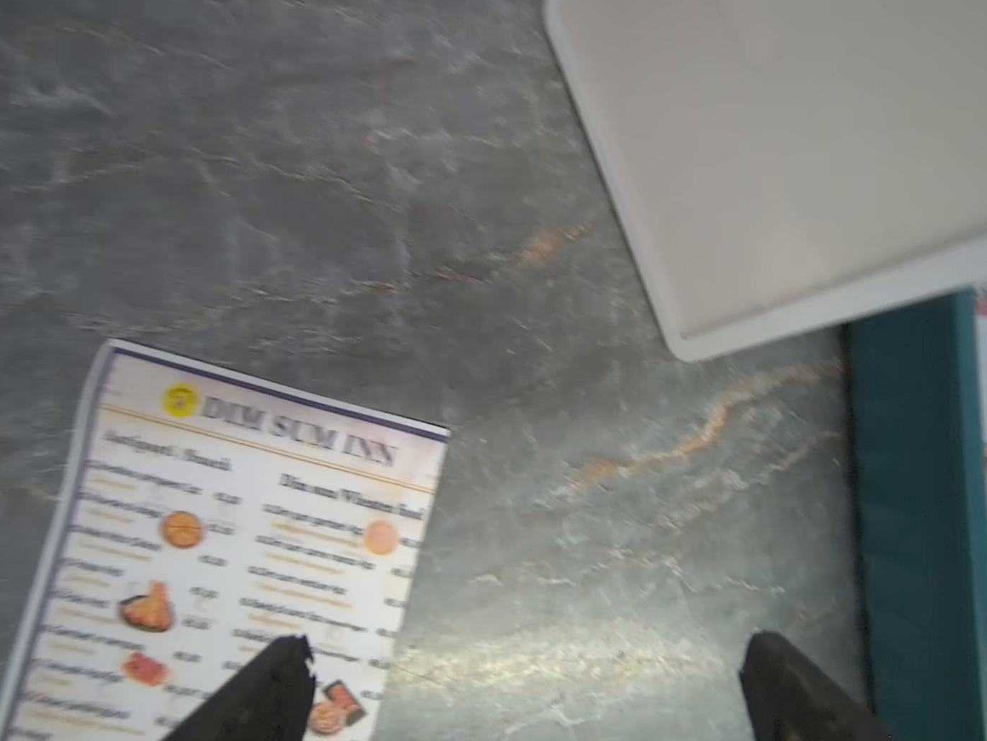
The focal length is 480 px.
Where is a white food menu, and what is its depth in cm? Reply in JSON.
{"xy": [247, 497], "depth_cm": 19.9}
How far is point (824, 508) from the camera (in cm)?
24.0
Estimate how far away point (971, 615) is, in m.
0.17
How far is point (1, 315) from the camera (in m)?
0.19
